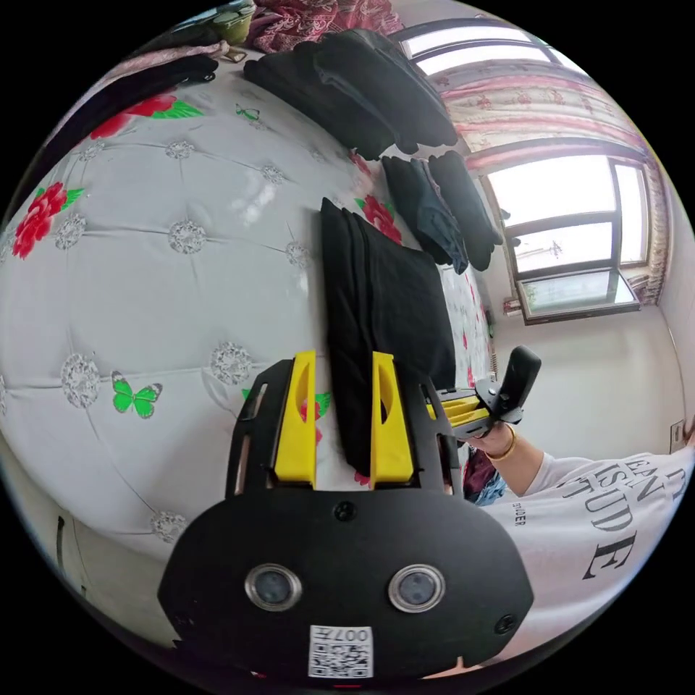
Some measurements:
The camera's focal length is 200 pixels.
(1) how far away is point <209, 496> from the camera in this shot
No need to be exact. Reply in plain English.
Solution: The distance between the lens and point <209, 496> is 11 cm.
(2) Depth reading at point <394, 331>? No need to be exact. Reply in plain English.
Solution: From the lens, point <394, 331> is about 26 cm away.
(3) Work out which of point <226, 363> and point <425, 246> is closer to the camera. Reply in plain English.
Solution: Looking at point <226, 363> and point <425, 246>, what sits nearer the lens is point <226, 363>.
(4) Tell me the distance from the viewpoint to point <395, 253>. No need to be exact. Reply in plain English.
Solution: Point <395, 253> is at a depth of 28 cm.
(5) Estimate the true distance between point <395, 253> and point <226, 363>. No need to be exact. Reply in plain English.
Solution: Straight-line distance, point <395, 253> to point <226, 363>: 27 cm.
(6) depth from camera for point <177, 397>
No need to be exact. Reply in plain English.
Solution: The range from the camera to point <177, 397> is 11 cm.
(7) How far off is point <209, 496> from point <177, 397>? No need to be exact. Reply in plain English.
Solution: In the real scene, point <177, 397> and point <209, 496> are separated by 8 cm, point to point.
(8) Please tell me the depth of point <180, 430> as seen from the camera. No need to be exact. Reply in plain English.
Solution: Along the camera's viewing axis, point <180, 430> is 10 cm out.
